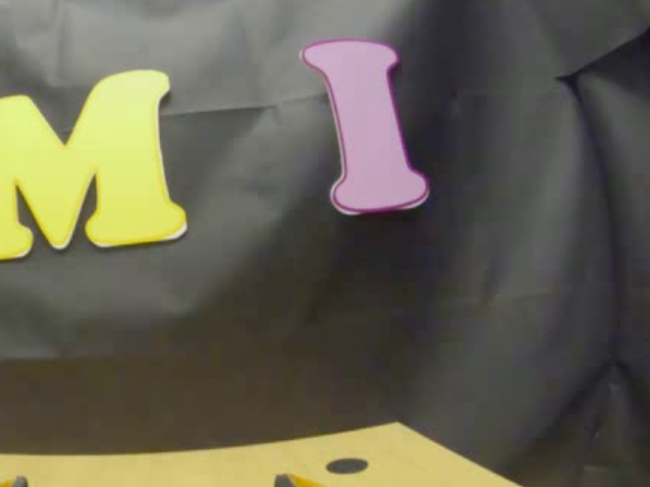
1. Distance of the spot at pixel x=441, y=124 from the lens?
72.0 centimeters
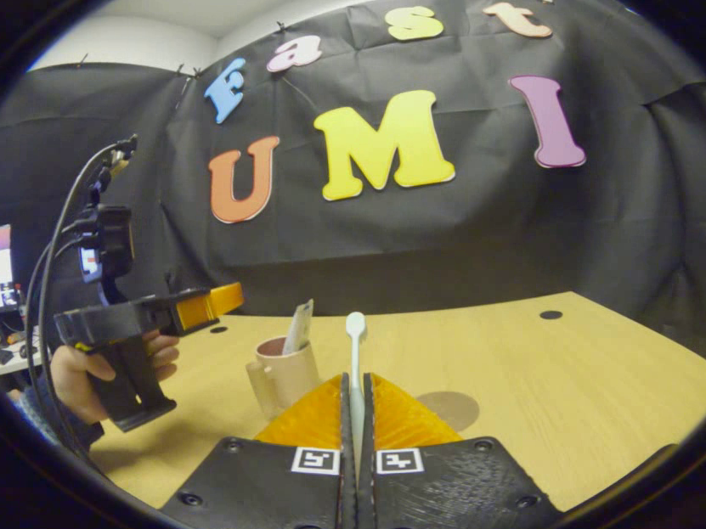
2. Distance of the spot at pixel x=519, y=440 from the lens?
17.8 centimeters
